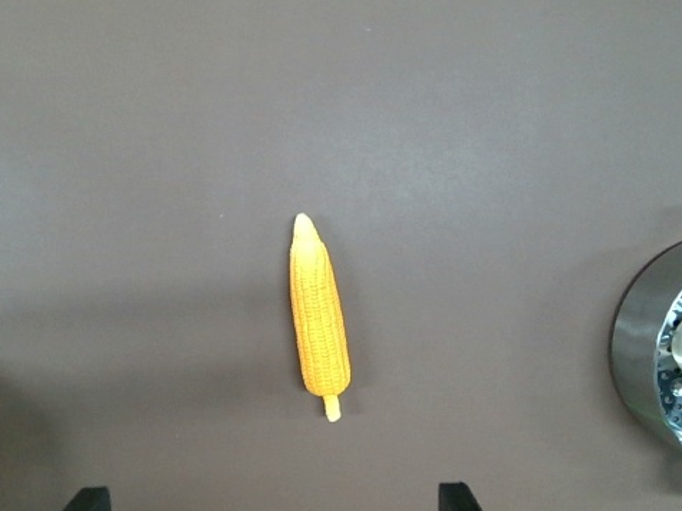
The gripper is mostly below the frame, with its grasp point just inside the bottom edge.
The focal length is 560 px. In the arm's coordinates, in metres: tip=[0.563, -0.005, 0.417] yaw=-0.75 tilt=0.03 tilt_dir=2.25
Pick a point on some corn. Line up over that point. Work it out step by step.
Corn: at (315, 305)
Spot straight below the gripper: (310, 306)
Offset right in the picture ≈ 0.005 m
Offset up in the picture ≈ 0.002 m
Picture right, in the arm's axes = (cos(yaw), sin(yaw)) = (cos(-0.75), sin(-0.75)) = (0.732, -0.682)
Picture up, in the arm's axes = (-sin(yaw), cos(yaw)) = (0.682, 0.732)
Move = offset right × picture right + offset up × picture up = 0.005 × (0.732, -0.682) + 0.002 × (0.682, 0.732) = (0.005, -0.002) m
Goal = tip + move = (0.563, -0.005) + (0.005, -0.002) = (0.568, -0.007) m
Length of the move = √(0.005² + (-0.002)²) = 0.005 m
Already lined up (within 0.02 m)? 0.005 < 0.02, so yes
